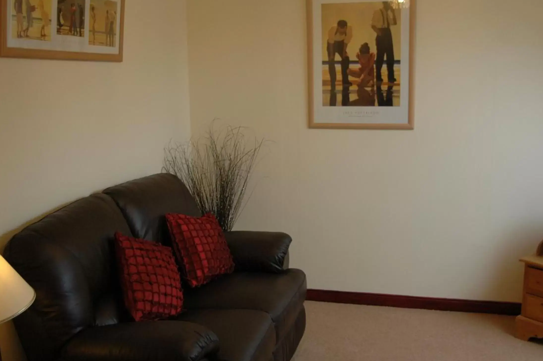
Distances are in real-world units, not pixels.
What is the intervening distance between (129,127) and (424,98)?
193cm

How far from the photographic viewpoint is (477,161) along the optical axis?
4.09m

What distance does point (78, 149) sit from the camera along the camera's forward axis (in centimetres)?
324

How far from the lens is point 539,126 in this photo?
156 inches

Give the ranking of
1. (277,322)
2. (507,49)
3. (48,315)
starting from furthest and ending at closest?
(507,49) > (277,322) > (48,315)

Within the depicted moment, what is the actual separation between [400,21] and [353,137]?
0.82m

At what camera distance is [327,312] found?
4256 mm

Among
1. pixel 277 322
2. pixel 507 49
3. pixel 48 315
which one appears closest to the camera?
pixel 48 315

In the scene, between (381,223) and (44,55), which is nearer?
(44,55)

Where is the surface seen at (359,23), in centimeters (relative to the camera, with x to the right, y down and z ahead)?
(59, -106, 415)

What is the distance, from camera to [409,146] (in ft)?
13.7

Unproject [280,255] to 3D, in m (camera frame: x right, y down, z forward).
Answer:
(0.05, 0.44, 3.54)

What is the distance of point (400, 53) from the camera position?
4.11 m

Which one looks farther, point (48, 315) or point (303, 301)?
point (303, 301)

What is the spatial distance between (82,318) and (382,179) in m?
2.38

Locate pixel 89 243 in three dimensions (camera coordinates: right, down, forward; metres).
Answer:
(-0.83, 0.29, 2.81)

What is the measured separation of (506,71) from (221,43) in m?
1.95

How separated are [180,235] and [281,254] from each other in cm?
61

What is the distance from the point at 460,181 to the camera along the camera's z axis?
13.6 feet

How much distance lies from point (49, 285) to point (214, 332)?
2.36 ft

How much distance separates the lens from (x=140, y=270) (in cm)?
287

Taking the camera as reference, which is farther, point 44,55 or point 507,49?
point 507,49

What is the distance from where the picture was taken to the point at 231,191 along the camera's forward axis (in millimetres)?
4385
